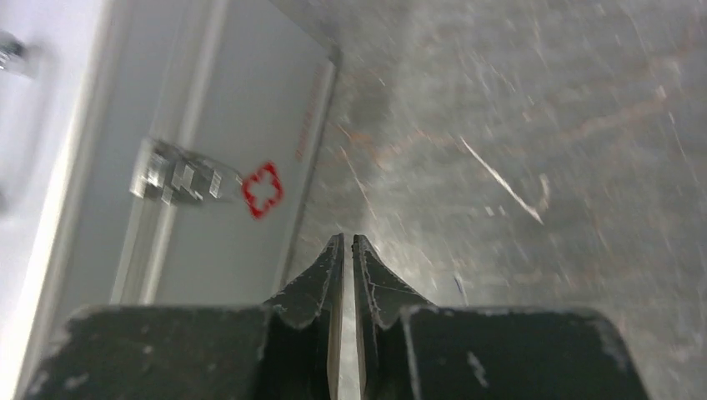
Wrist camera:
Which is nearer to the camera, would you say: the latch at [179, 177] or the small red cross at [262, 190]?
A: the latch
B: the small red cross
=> A
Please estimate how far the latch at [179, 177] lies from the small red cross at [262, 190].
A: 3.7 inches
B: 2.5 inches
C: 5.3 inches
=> B
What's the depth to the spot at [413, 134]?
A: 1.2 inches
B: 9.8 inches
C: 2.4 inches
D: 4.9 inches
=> B
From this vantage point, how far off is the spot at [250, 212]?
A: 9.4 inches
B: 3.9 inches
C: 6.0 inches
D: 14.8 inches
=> A
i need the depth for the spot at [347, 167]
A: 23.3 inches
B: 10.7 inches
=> B
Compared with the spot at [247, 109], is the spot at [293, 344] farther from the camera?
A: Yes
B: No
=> B
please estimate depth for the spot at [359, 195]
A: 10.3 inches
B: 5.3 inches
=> A
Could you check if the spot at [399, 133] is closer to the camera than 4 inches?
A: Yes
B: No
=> B
